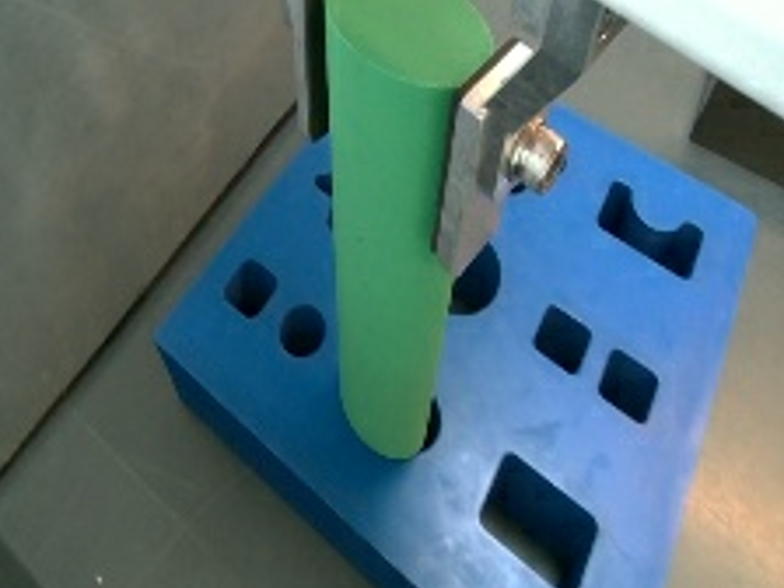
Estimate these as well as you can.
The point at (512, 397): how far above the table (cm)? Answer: Roughly 5 cm.
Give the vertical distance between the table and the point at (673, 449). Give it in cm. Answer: Roughly 5 cm.
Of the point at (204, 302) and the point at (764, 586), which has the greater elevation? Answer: The point at (204, 302).
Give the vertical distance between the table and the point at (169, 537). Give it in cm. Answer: Roughly 0 cm.
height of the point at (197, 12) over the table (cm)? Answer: Roughly 7 cm.
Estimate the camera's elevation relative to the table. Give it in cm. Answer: Roughly 28 cm.
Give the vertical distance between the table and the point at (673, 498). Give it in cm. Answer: Roughly 5 cm.
